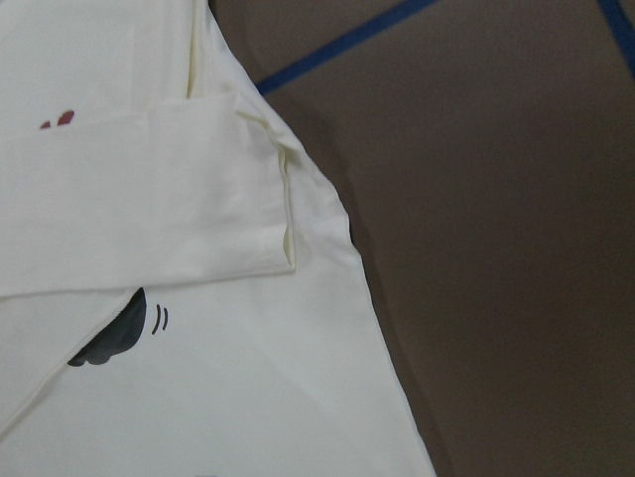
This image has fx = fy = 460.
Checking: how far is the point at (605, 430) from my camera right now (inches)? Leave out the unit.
8.8
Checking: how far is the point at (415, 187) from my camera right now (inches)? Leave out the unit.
10.1
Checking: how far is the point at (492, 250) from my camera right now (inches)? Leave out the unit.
9.5
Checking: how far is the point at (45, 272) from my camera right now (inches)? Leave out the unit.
14.5
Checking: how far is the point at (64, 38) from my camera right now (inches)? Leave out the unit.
14.3
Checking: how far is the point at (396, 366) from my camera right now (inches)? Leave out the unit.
10.4
